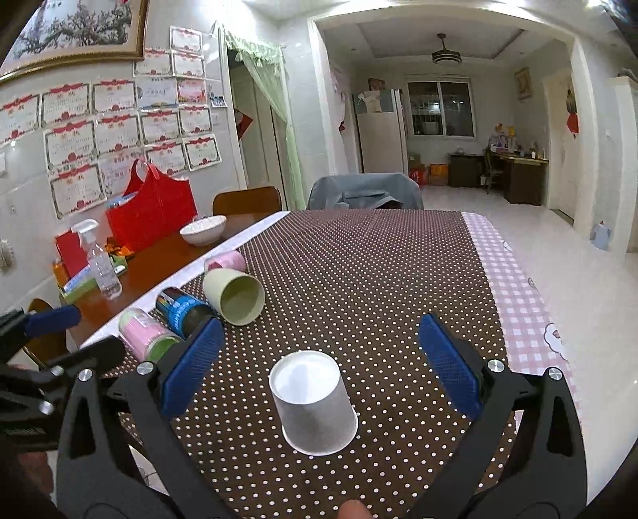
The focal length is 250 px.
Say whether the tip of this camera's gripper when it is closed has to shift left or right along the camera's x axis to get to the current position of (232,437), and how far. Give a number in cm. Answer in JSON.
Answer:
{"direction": "left", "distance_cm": 8.9}

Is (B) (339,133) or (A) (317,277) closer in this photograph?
(A) (317,277)

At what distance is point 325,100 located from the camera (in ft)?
7.038

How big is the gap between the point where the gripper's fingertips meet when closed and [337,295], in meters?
0.272

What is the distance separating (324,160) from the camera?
7.844 ft

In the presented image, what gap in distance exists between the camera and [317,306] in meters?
0.376

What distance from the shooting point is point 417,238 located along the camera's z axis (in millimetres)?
551

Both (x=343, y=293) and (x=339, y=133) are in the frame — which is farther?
(x=339, y=133)

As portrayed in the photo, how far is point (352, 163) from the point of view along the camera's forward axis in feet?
10.509

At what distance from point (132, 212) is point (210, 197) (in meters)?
0.698

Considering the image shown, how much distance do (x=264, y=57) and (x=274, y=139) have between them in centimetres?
88.7

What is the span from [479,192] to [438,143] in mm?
1335

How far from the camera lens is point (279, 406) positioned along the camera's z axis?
0.499 feet

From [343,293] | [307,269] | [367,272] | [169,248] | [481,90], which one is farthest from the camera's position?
[481,90]

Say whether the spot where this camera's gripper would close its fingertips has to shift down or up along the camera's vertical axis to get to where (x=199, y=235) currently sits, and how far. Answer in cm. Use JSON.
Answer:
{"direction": "up", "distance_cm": 7.3}

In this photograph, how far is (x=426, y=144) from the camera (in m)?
4.291

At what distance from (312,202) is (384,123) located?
9.806ft

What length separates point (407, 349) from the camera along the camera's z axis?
267 millimetres

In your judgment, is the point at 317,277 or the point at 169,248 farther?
the point at 169,248

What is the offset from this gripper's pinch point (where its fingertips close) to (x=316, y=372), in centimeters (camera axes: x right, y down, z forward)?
(-0.4, 5.4, 3.3)

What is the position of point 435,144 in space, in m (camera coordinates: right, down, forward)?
(2.286, -2.043, 4.215)

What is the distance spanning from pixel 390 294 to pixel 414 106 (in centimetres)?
498.7

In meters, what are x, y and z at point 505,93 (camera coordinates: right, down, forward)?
(3.557, -2.953, 3.011)

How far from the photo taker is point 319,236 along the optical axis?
648 millimetres

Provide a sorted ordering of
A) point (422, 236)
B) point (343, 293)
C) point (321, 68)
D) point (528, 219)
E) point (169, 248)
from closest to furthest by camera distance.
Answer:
point (343, 293) < point (422, 236) < point (169, 248) < point (321, 68) < point (528, 219)

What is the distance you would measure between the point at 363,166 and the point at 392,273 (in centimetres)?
365.7

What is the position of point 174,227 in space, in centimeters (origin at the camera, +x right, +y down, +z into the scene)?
(-64.6, -8.8, 95.7)
